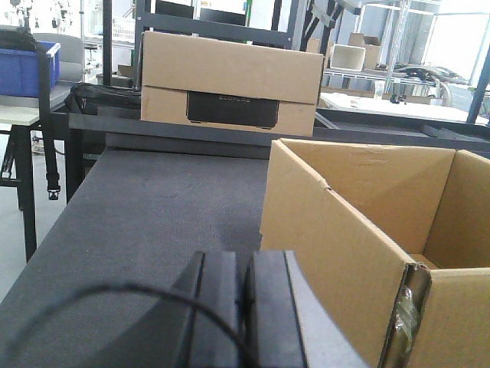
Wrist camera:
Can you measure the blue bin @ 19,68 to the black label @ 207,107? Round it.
0.9 m
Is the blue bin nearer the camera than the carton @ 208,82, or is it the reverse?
The carton
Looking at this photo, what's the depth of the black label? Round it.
1.1 m
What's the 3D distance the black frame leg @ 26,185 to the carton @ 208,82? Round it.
0.9 m
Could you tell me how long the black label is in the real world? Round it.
0.3 m
